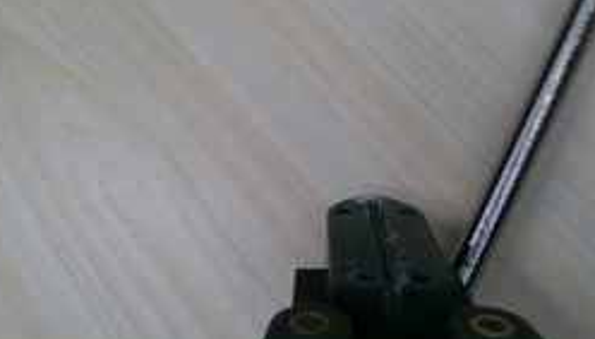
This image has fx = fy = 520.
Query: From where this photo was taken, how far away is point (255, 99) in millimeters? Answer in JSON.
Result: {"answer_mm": 126}
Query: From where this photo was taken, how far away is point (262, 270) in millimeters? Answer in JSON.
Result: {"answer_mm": 117}
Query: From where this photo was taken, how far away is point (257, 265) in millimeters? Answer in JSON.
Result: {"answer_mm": 118}
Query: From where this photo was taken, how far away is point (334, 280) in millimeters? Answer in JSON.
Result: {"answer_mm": 74}
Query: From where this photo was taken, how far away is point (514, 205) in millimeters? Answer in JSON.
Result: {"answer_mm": 108}
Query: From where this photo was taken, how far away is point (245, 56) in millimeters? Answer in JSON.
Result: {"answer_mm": 128}
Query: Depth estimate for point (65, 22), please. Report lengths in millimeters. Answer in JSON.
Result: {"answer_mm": 142}
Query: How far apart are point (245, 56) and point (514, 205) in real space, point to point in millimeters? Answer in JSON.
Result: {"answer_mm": 71}
